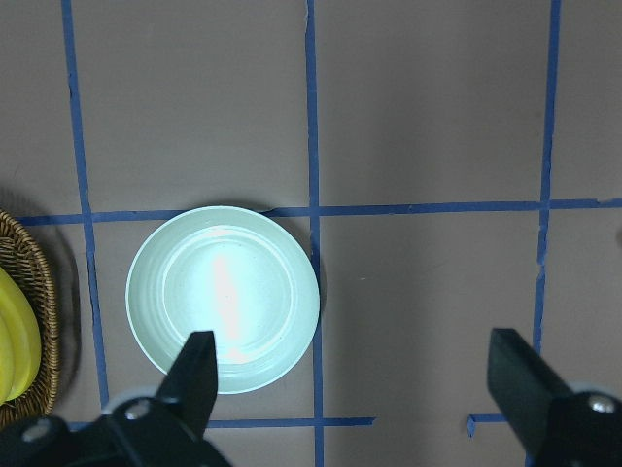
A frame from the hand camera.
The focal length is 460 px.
Weighing the spot at (517, 392) against the spot at (160, 295) for camera distance, the nearer is the spot at (517, 392).
From the lens, the spot at (316, 113) is about 0.457 meters away.
The scene depth at the spot at (299, 361) is 0.496 meters.
Going straight from the spot at (299, 361) to the spot at (190, 252) covers 0.166 meters.
In this image, the depth of the spot at (375, 216) is roughly 0.472 meters.
The direct distance between the spot at (375, 216) and the spot at (135, 70) works out to 0.282 meters.
